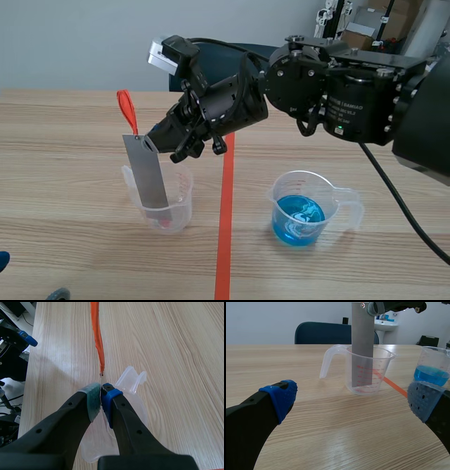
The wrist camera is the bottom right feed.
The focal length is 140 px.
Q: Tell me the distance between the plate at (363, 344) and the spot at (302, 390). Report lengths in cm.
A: about 15 centimeters
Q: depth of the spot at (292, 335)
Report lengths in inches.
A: about 60 inches
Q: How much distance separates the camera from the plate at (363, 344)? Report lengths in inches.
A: about 10 inches
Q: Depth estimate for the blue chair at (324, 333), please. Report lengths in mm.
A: about 689 millimeters
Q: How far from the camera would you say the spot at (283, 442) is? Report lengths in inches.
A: about 7 inches
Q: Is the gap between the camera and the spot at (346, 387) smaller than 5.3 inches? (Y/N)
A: N
